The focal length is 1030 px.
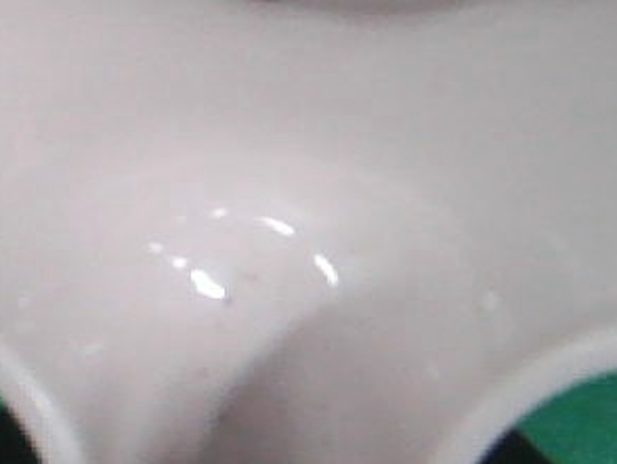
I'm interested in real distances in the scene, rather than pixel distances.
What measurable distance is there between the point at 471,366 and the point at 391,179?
0.03 m

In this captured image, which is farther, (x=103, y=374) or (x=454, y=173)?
(x=454, y=173)

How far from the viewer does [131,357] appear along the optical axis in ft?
0.30

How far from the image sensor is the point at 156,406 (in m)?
0.09

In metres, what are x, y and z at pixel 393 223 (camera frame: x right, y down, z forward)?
(0.008, -0.001, 0.106)

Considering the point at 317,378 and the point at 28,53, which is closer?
the point at 317,378

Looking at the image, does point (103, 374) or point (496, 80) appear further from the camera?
point (496, 80)

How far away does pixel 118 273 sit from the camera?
100 millimetres

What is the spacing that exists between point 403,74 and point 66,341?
5.7 cm

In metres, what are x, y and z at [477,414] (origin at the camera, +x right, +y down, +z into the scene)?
(0.013, 0.014, 0.081)

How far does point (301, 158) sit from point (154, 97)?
20mm

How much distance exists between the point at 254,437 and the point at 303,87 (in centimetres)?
4.7

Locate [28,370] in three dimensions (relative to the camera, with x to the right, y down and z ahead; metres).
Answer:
(-0.022, 0.011, 0.083)

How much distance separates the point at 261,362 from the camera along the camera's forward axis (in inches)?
3.77

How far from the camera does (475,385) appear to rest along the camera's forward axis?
0.276 ft

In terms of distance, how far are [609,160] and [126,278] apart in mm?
49

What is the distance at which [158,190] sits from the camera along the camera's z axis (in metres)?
0.11

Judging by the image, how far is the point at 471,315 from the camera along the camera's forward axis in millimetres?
95

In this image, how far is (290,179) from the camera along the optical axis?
11.0 centimetres

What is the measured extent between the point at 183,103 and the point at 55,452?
1.99 inches

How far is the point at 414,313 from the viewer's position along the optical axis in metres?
0.10
